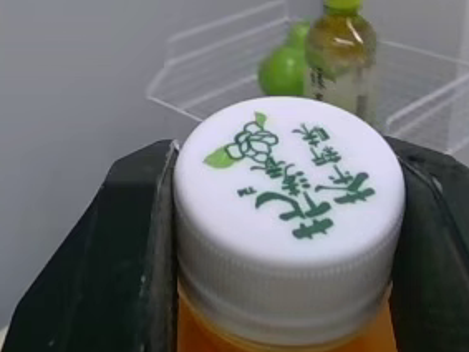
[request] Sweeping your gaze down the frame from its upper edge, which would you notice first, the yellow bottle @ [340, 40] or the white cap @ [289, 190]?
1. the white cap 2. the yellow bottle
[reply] 2.
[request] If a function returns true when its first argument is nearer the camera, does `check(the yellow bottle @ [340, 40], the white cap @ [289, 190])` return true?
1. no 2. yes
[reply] 1.
